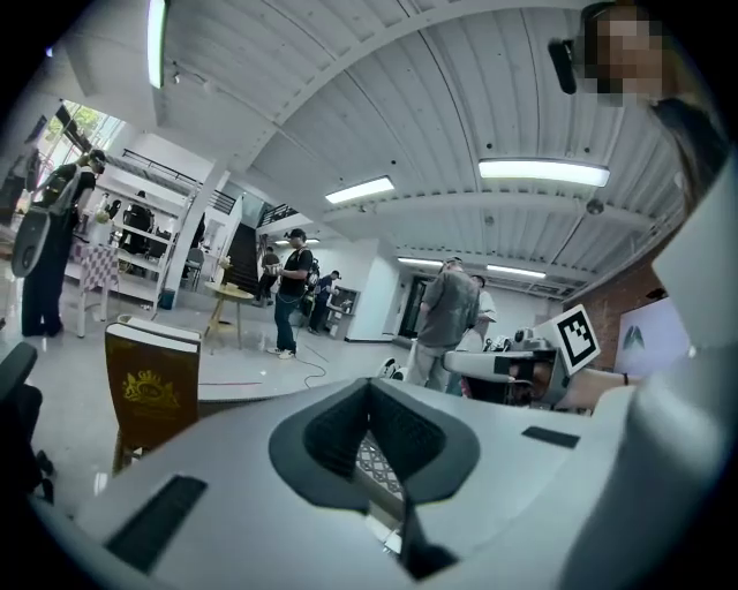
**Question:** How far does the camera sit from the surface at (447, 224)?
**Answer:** 293 cm.

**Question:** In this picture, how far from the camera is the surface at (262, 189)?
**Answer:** Around 284 cm.

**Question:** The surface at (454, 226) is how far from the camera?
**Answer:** Close to 292 cm.

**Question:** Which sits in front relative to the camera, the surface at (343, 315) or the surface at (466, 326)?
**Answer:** The surface at (466, 326) is the nearer one.

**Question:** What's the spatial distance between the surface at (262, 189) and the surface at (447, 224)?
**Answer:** Just about 365 cm.

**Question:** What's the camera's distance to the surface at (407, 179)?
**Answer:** Roughly 217 cm from the viewpoint.

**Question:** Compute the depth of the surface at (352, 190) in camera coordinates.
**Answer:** Maybe 215 cm.

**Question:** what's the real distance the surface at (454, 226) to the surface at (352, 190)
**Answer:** Somewhere around 200 cm.

